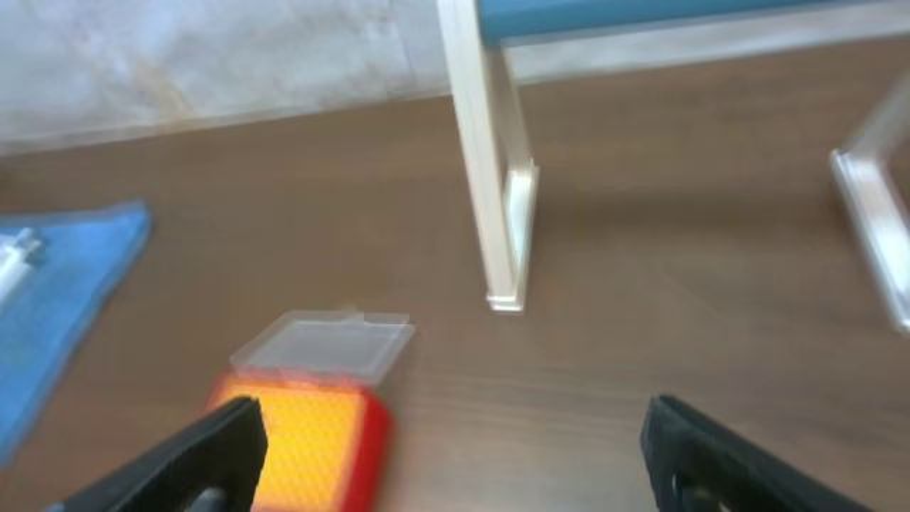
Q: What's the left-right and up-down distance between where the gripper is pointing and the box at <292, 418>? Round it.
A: left: 5 inches, down: 7 inches
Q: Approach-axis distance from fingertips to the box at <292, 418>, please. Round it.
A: 6 inches
